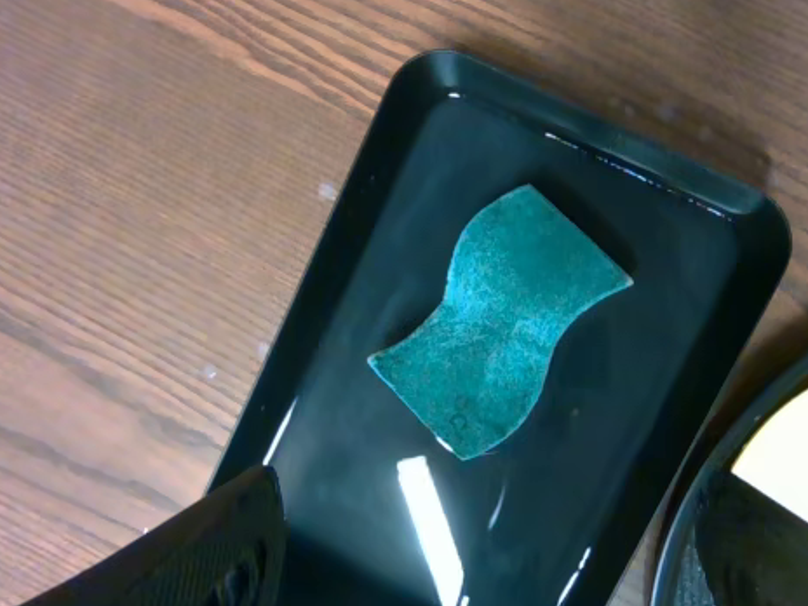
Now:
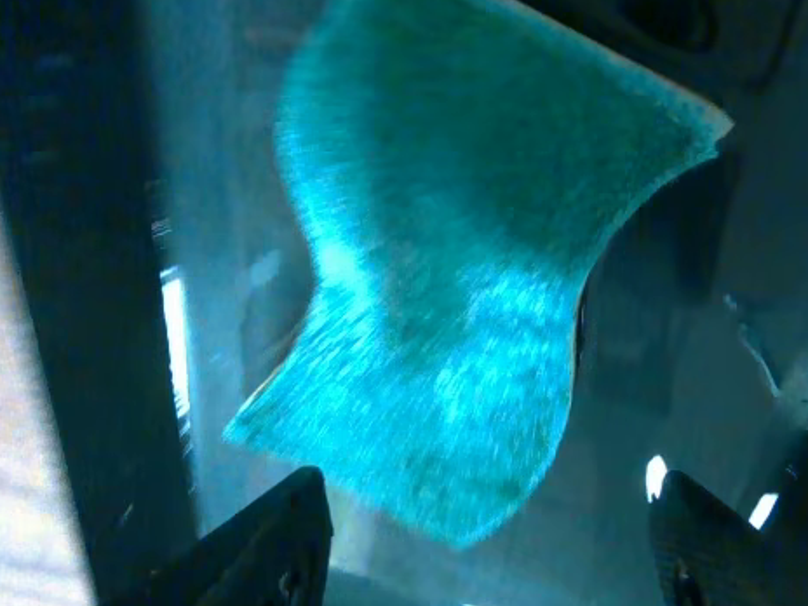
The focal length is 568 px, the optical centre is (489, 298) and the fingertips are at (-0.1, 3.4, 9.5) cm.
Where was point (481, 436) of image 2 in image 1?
[496, 395]
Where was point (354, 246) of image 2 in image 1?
[473, 289]
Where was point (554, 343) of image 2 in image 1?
[543, 356]
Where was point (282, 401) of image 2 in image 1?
[402, 354]
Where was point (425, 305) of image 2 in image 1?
[496, 319]
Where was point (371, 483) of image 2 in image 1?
[430, 409]
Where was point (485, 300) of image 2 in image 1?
[522, 325]
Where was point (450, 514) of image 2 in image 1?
[466, 437]
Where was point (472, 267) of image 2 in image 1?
[522, 308]
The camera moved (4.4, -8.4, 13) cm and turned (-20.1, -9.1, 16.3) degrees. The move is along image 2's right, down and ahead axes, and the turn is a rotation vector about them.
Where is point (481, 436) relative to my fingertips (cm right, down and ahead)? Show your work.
Same point in image 1: (496, 395)
Lens distortion: small
Without the rotation = (496, 395) rotated by (20.1, 9.1, -16.3) degrees = (586, 177)
Shift in y = 177 - 436 = -259 px
Pixels from centre = 177 - 298 = -121 px
Depth = (focal length · move down - pixels from centre · move ahead) / shift = (568 · (-8.4) - (-121) · 13) / (-259) = (-4771.2 - (-1573)) / (-259) = -3198.2 / (-259) = 12.3 cm
Right of the camera = (x - centre x) · depth / focal length = (481 - 489) · 12.3 / 568 = -0.2 cm
Down from the camera = (y - centre y) · depth / focal length = (436 - 298) · 12.3 / 568 = 3.0 cm
Offset = (right, down, depth) - fingertips = (-0.2, 3.0, 12.3) - (-0.1, 3.4, 9.5) = (-0.1, -0.4, 2.8) cm
Is that point where the fingertips would close? no
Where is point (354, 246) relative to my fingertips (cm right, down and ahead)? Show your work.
Same point in image 1: (473, 289)
Lens distortion: small
Without the rotation = (473, 289) rotated by (20.1, 9.1, -16.3) degrees = (533, 73)
Shift in x = 533 - 354 = 179 px
Pixels from centre = 533 - 489 = 44 px
Depth = (focal length · move right - pixels from centre · move ahead) / shift = (568 · 4.4 - 44 · 13) / 179 = (2499.2 - 572) / 179 = 1927.2 / 179 = 10.8 cm
Right of the camera = (x - centre x) · depth / focal length = (354 - 489) · 10.8 / 568 = -2.6 cm
Down from the camera = (y - centre y) · depth / focal length = (246 - 298) · 10.8 / 568 = -1.0 cm
Offset = (right, down, depth) - fingertips = (-2.6, -1.0, 10.8) - (-0.1, 3.4, 9.5) = (-2.5, -4.4, 1.3) cm
Is that point where the fingertips would close? no
